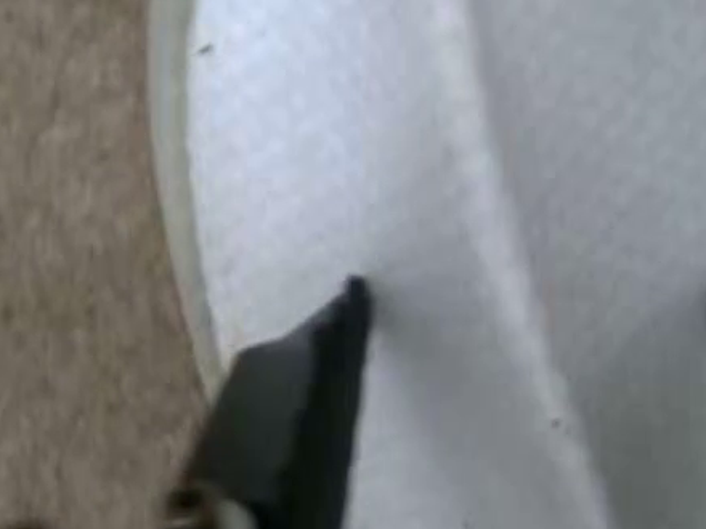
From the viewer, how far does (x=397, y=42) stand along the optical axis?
128 millimetres

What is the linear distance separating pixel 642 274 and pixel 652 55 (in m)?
0.027

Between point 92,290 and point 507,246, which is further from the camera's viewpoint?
point 92,290

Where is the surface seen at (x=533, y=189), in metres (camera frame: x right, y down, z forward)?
(0.030, -0.009, 0.127)

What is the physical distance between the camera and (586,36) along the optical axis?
0.122 meters

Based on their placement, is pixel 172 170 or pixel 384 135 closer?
pixel 384 135

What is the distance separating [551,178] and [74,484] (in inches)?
4.89

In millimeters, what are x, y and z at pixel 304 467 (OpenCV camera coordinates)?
(-5, 18, 93)

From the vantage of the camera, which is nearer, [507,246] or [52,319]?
[507,246]

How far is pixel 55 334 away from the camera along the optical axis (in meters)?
0.181

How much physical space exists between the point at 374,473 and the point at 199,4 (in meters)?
0.071

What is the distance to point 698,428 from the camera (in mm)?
134

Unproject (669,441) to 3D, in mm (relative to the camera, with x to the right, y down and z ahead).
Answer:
(57, 24, 134)

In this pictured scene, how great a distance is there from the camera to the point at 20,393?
18.7 centimetres

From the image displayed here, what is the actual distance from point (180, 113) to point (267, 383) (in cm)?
6.4

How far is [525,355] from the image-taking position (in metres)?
0.129

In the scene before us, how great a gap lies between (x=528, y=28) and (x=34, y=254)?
0.363 ft

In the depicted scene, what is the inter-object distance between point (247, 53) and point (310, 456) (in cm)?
6.5

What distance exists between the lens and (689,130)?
124 mm

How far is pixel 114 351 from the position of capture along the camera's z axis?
17.8 centimetres

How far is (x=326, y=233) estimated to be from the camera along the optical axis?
14.2 centimetres
